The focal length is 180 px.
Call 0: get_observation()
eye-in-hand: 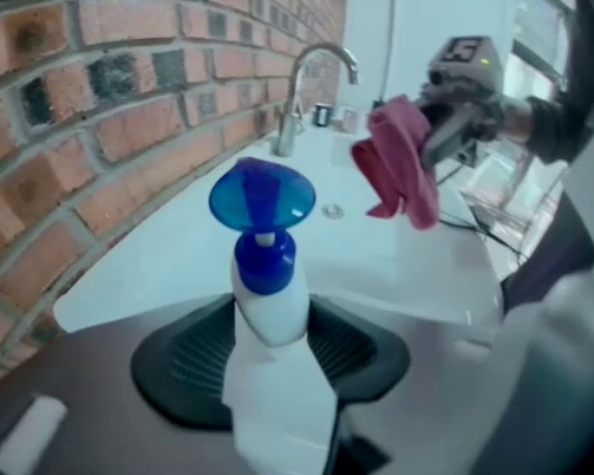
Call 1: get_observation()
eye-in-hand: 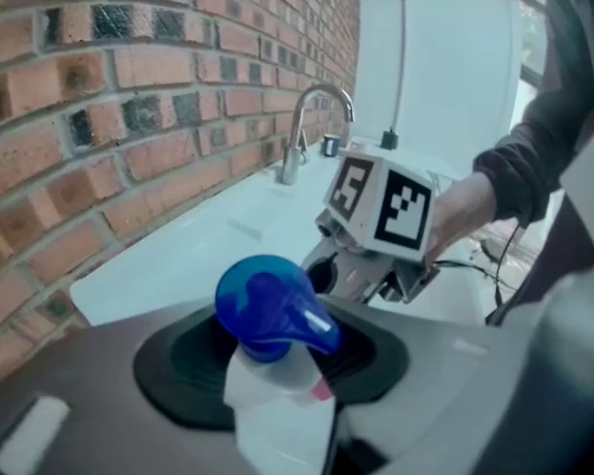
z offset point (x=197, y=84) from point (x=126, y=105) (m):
0.07
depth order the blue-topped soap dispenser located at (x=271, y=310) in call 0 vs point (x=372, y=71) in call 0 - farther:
point (x=372, y=71) in call 0
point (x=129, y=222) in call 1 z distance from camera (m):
0.18
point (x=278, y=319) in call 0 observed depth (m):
0.09
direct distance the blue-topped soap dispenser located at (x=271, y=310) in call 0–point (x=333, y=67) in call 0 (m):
1.39
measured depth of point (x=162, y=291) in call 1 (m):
0.21
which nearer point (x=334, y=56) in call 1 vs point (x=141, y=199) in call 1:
point (x=141, y=199) in call 1
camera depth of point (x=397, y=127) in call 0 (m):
0.13
